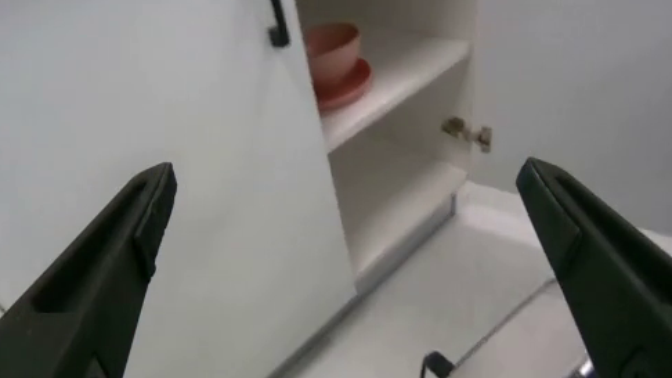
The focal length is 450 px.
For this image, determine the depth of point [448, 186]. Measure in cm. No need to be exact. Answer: 92 centimeters.
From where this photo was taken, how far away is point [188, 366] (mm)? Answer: 537 millimeters.
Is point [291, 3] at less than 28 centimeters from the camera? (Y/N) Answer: N.
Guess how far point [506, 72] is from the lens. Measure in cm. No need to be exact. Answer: 77 centimeters.
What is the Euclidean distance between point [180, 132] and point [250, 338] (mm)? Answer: 306 millimeters.
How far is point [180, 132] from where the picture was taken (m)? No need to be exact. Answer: 0.43 meters.
